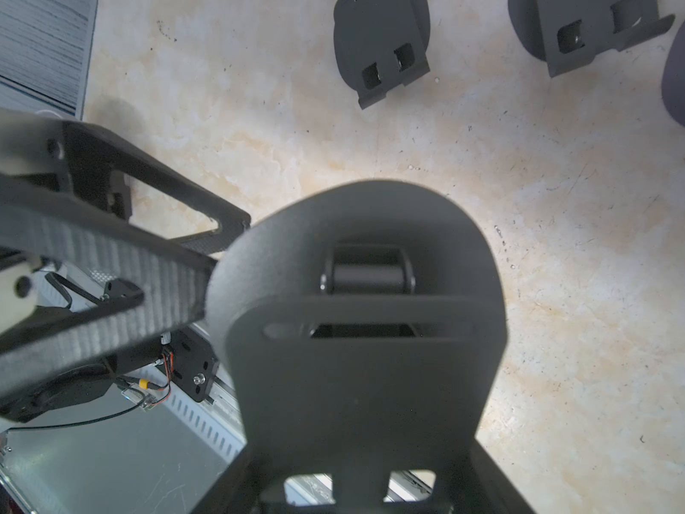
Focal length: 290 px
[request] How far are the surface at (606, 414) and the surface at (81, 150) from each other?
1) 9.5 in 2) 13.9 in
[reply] 2)
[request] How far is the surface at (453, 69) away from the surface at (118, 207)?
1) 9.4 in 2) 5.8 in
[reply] 1)
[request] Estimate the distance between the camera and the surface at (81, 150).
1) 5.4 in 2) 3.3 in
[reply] 1)
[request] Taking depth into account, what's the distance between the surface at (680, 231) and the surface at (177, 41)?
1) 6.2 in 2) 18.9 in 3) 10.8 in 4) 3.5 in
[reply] 2)
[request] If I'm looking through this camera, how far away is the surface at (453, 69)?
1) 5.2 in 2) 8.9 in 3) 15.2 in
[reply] 2)
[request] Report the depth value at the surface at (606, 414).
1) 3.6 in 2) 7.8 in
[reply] 2)
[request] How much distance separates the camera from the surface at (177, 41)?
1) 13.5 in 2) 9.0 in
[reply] 1)
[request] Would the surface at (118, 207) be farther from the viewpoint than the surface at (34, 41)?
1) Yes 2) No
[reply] 2)
